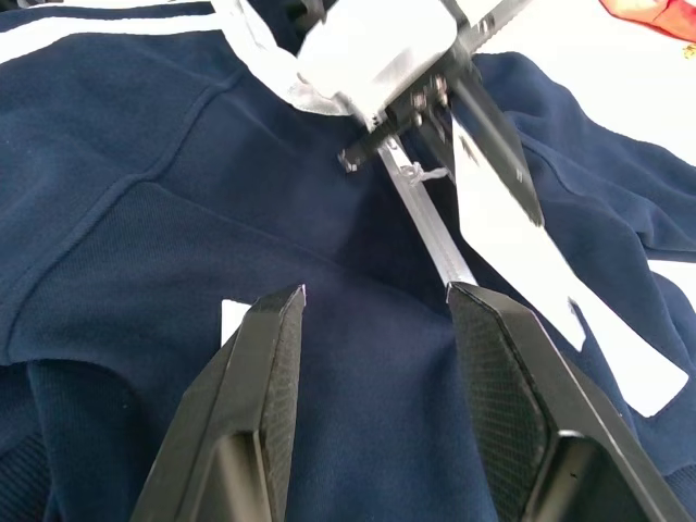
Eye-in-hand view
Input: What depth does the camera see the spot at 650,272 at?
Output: Roughly 20.1 cm.
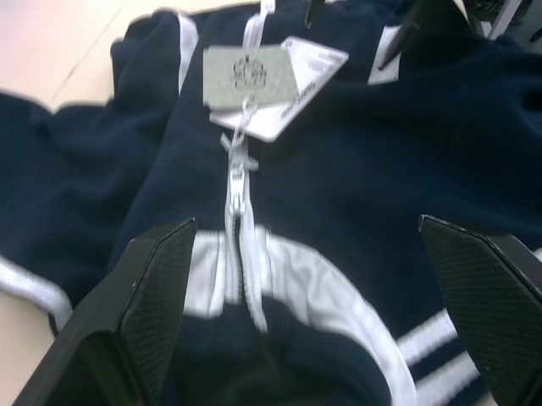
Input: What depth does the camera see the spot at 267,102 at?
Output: Roughly 23.0 cm.
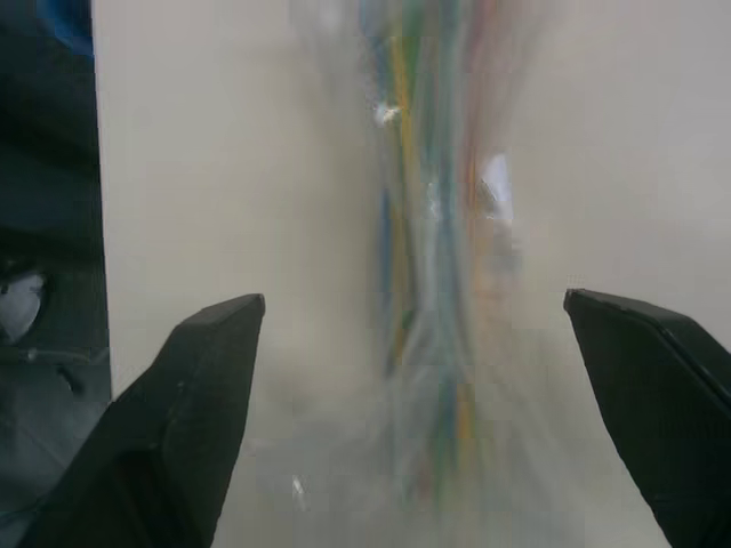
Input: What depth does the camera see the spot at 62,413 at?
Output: Roughly 90.1 cm.
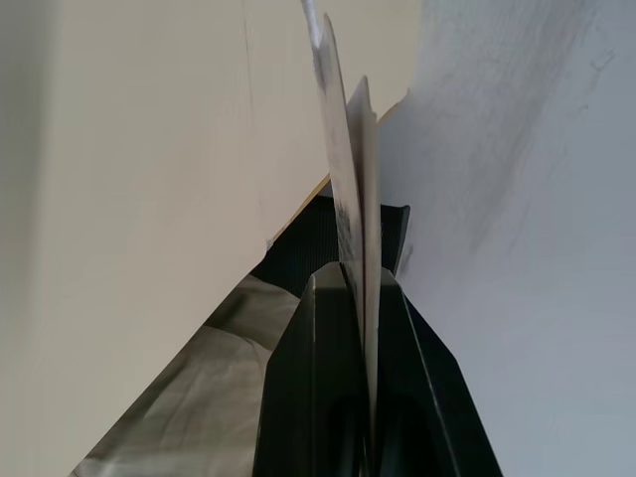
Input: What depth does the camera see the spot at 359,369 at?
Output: Roughly 6.3 cm.
